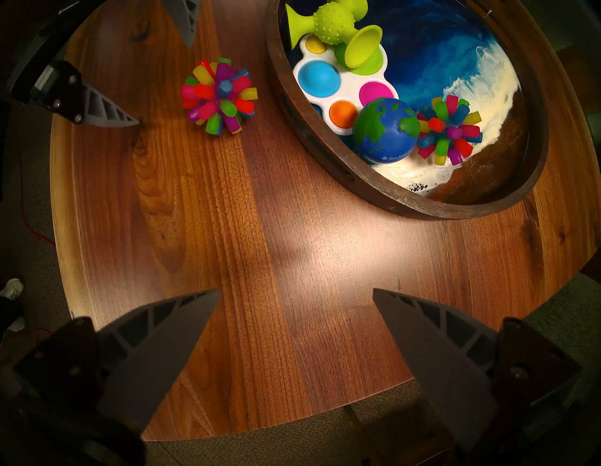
I'd like to know the width of the blue-green globe ball at <387, 125>. ~6.1 centimetres.
Out of the round tray at <474, 193> and the lime-green suction-cup toy at <330, 23>, which is closer in? The lime-green suction-cup toy.
how far is it the round tray at <474, 193> to the blue-green globe ball at <387, 125> ~17.1 centimetres.
Could you estimate how far the blue-green globe ball at <387, 125> is from the camera? ~19.2 centimetres.
